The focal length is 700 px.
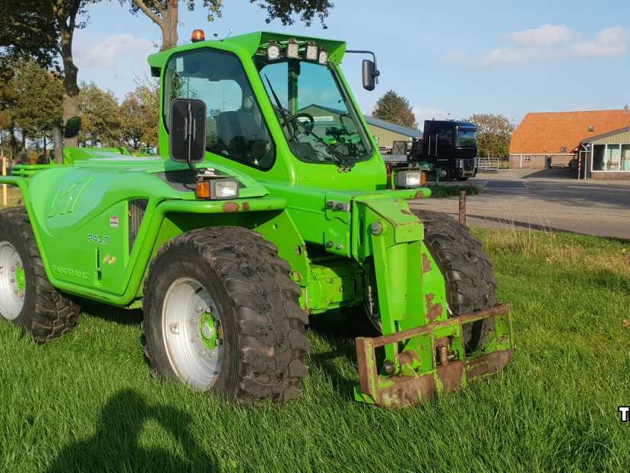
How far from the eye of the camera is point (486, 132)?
80358mm

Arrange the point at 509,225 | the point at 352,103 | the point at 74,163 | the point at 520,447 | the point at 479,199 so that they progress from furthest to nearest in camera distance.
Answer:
the point at 479,199 → the point at 509,225 → the point at 74,163 → the point at 352,103 → the point at 520,447

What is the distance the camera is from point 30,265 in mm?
5632

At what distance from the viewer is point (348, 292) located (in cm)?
464

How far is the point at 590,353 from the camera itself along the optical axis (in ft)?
16.9

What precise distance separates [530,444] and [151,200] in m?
2.61

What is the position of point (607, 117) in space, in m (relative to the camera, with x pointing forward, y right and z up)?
(69.82, 28.08, 11.47)

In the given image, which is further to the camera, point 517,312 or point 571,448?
point 517,312

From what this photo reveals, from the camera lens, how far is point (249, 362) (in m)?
3.76

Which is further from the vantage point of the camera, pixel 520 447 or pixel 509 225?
pixel 509 225

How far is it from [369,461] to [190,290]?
1.65 m

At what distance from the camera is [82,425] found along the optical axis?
11.7 feet

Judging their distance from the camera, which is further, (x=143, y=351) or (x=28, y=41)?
(x=28, y=41)

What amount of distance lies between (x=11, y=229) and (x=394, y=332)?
3751mm

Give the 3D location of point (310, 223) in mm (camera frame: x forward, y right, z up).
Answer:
(4349, -31, 78)

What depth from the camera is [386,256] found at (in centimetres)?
401

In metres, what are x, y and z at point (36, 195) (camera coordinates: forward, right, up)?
(5.86, -2.41, 0.36)

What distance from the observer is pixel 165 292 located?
14.2ft

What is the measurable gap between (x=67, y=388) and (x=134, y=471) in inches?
47.3

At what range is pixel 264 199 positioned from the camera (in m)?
4.28

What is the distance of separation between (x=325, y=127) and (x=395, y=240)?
50.5 inches

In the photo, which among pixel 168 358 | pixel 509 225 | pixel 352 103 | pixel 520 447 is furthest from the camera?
pixel 509 225

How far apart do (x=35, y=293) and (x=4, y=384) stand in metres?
1.50
